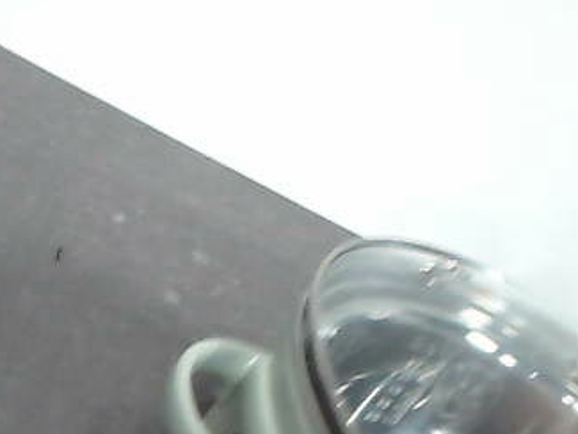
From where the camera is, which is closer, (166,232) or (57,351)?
(57,351)

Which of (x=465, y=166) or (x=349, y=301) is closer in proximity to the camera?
(x=349, y=301)

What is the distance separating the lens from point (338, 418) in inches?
8.96

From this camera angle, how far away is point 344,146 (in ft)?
2.596

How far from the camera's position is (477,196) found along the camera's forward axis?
82.5cm

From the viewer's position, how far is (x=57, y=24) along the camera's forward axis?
718 millimetres

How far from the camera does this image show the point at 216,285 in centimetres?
57.5

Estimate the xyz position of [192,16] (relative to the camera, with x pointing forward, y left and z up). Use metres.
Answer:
(0.724, 0.086, 0.177)

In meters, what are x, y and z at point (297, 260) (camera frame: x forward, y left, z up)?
(0.696, -0.008, -0.038)

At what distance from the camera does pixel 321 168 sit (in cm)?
80.0

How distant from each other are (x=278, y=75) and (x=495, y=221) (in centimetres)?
27.1

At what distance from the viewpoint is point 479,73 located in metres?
0.766

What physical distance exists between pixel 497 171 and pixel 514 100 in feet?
0.238

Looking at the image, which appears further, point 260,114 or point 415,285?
point 260,114

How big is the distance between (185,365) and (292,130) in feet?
1.816

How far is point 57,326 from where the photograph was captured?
1.425 feet

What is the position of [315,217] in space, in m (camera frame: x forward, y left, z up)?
(0.811, -0.026, -0.001)

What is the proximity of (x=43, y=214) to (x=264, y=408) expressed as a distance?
12.69 inches

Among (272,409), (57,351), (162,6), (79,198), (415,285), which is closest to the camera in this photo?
(272,409)

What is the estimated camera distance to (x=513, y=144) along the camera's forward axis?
0.801 metres

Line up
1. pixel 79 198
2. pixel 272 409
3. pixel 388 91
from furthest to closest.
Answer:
pixel 388 91 → pixel 79 198 → pixel 272 409

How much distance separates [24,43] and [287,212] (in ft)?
0.942

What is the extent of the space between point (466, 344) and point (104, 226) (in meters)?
0.285
